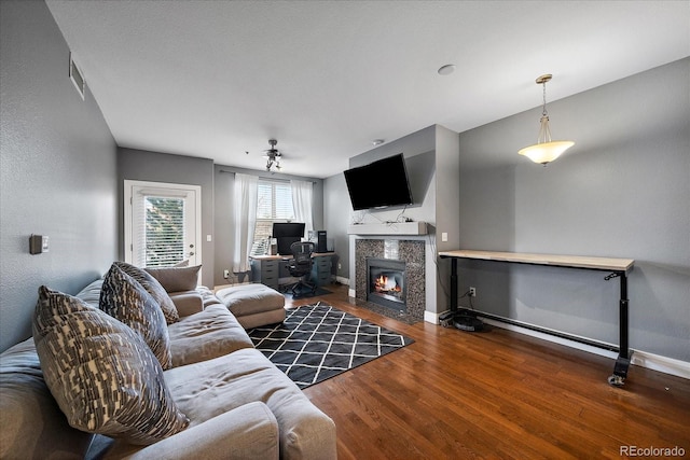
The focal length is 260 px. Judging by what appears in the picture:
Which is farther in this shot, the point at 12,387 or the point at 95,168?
the point at 95,168

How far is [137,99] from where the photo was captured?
8.68 feet

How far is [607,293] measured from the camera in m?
2.46

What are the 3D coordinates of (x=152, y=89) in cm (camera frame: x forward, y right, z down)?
(247, -184, -134)

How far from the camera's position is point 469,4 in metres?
1.57

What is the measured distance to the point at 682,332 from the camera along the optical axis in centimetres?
211

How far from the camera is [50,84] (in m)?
1.58

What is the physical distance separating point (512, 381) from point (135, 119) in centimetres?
474

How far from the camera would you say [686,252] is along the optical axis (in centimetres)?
211

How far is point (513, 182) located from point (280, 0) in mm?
3007

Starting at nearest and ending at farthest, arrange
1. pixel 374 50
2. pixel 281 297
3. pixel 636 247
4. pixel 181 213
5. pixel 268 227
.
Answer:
1. pixel 374 50
2. pixel 636 247
3. pixel 281 297
4. pixel 181 213
5. pixel 268 227

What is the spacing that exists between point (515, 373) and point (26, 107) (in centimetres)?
372

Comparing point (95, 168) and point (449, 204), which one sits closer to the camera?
point (95, 168)

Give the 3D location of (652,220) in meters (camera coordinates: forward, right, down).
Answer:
(2.25, 2.69, -0.08)

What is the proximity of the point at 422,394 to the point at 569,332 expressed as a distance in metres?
1.92

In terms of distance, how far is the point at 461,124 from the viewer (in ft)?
11.1

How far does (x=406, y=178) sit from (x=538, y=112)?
1.60m

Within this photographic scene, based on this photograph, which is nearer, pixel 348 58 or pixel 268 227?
pixel 348 58

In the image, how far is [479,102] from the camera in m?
2.80

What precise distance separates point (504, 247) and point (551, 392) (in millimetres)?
1697

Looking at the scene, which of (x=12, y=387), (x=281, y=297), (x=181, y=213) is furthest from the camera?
(x=181, y=213)

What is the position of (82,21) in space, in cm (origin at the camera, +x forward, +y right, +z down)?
(163, -166, -133)

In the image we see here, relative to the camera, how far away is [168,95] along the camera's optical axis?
256 cm
